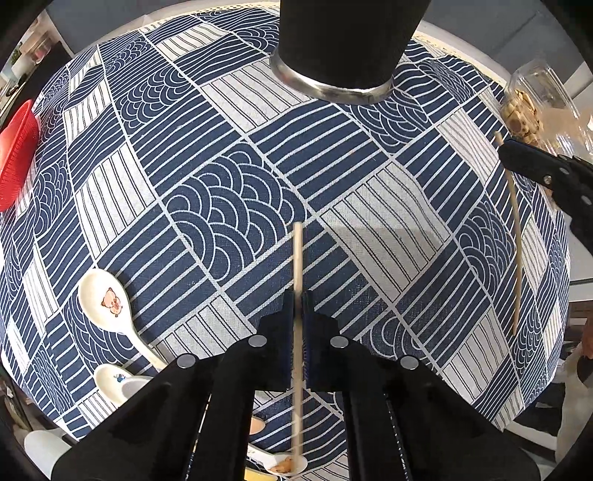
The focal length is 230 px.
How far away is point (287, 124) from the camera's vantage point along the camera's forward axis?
0.15 metres

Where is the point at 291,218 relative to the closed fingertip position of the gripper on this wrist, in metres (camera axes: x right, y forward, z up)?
(-0.003, 0.007, 0.048)

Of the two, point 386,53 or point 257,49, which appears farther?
point 257,49

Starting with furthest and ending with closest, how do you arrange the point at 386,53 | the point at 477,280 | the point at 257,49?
the point at 257,49, the point at 477,280, the point at 386,53

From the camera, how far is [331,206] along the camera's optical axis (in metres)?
0.14

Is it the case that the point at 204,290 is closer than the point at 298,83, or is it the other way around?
the point at 204,290

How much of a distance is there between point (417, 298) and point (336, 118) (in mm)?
142

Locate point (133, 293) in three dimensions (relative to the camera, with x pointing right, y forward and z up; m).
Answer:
(-0.109, 0.122, -0.035)

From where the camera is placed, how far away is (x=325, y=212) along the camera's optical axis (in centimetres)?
14.0

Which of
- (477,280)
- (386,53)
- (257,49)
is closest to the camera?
(386,53)

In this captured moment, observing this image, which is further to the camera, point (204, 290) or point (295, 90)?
point (295, 90)

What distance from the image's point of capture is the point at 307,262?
134mm

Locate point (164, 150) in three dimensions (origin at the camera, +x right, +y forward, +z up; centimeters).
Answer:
(-9.7, 14.0, 6.7)

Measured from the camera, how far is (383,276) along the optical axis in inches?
5.35

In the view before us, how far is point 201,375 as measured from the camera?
0.06m

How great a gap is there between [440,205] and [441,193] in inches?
0.43

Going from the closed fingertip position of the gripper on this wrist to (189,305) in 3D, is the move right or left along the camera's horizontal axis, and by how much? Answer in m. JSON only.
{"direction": "left", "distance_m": 0.064}

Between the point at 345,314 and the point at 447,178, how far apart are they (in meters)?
0.14

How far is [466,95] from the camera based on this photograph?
7.11 inches

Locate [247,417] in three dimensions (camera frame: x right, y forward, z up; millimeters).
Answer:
(-13, 47, -48)

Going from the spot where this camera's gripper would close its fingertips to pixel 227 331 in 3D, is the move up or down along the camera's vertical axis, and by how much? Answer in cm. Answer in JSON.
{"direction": "down", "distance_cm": 1.9}

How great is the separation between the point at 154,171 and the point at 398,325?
19.9 cm

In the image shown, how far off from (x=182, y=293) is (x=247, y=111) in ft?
0.44

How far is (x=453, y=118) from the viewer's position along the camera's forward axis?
0.17 metres

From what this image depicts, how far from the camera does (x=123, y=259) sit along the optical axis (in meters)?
0.12

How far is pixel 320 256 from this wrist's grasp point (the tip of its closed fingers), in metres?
0.03

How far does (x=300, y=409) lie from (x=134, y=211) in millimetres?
173
